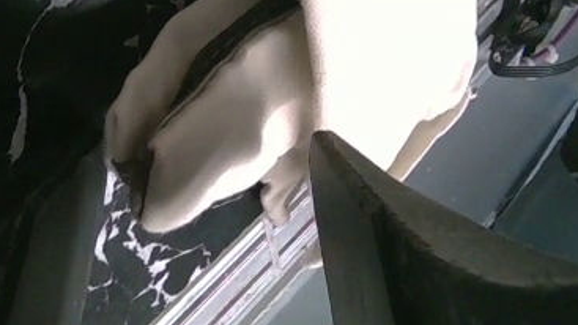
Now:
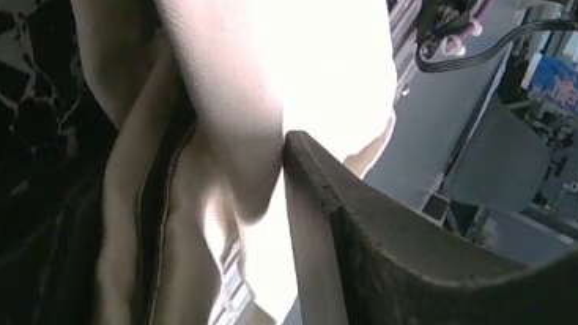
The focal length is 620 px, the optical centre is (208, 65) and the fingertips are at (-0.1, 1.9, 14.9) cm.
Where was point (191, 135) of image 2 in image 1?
[287, 16]
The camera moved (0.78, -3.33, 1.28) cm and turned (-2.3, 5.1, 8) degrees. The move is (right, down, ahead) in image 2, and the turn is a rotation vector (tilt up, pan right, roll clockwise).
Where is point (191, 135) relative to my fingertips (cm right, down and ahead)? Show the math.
Same point in image 1: (287, 16)
Lens distortion: small
Corrected for the turn = (287, 16) rotated by (2.3, -5.1, -8) degrees = (223, -15)
Parallax in y = -15 - 135 = -150 px
Pixels from centre = -15 - 65 = -80 px
Depth = (focal length × move down - pixels from centre × move ahead) / parallax = (620 × (-3.33) - (-80) × 1.28) / (-150) = (-2064.6 - (-102.4)) / (-150) = -1962.2 / (-150) = 13.1 cm
Right of the camera = (x - centre x) × depth / focal length = (191 - 208) × 13.1 / 620 = -0.4 cm
Down from the camera = (y - centre y) × depth / focal length = (135 - 65) × 13.1 / 620 = 1.5 cm
From the fingertips = (right, down, depth) - fingertips = (-0.4, 1.5, 13.1) - (-0.1, 1.9, 14.9) = (-0.3, -0.4, -1.8) cm
Between the fingers? maybe
